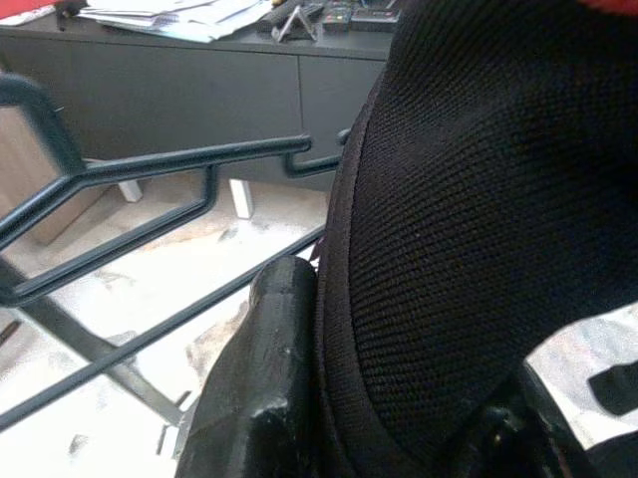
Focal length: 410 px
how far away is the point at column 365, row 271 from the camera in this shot around 6.1 centimeters
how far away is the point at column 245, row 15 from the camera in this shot around 79.4 centimeters
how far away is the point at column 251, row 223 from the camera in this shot around 120.2 centimeters
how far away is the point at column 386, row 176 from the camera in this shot around 6.4 centimeters
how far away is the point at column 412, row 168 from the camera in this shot around 6.1 centimeters
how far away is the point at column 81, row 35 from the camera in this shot around 83.7 centimeters
